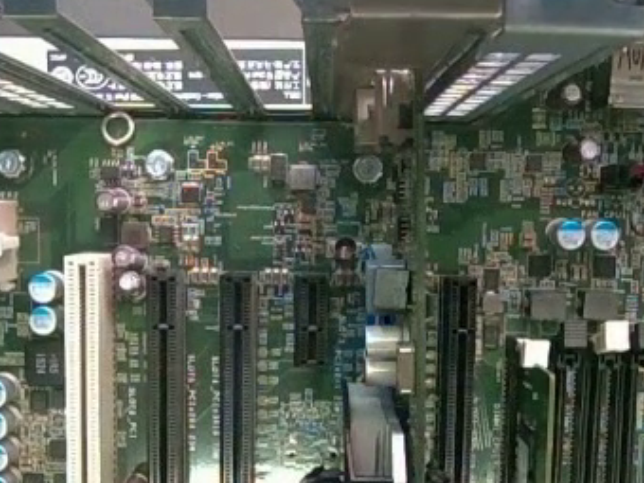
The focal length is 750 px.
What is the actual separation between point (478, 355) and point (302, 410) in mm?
53

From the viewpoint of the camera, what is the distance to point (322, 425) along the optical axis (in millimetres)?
213

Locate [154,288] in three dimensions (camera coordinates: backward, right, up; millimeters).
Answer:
(-208, -47, -13)

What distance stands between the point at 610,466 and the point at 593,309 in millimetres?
47

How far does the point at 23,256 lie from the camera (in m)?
0.210

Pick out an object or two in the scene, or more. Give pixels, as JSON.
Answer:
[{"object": "gpu", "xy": [375, 465]}]

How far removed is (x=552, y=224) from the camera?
0.690 feet

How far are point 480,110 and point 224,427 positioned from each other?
11.2cm

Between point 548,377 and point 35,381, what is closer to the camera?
point 548,377

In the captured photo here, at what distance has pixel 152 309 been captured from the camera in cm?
21.0

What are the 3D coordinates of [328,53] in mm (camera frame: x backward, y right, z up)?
(-128, 1, 32)

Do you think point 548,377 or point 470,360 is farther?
point 470,360

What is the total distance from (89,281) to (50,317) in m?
0.017

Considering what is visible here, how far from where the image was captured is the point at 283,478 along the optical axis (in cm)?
21.3

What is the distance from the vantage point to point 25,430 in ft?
0.694

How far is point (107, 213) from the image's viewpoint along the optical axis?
21.0 cm

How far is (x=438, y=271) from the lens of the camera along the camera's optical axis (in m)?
0.211
